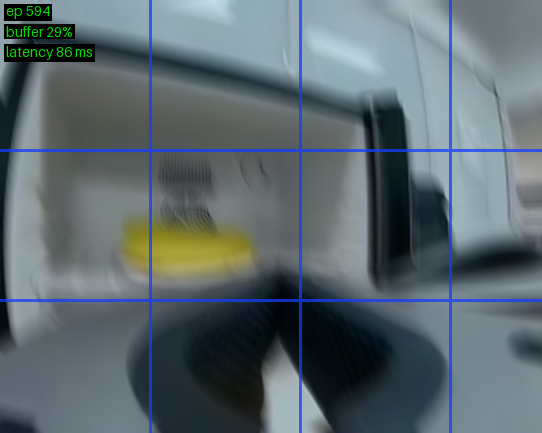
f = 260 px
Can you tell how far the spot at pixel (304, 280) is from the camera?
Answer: That's 0.105m.
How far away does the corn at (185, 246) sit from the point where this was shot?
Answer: It's 0.270m away.
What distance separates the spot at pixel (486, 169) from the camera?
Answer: 2.006m, roughly.
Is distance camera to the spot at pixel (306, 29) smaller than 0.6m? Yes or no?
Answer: no
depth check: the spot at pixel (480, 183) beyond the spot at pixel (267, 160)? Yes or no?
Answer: yes
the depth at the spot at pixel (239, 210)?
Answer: Somewhere near 0.460m.
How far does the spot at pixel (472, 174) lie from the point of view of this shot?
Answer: 1.847m or so.
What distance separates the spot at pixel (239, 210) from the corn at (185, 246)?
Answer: I get 0.198m.
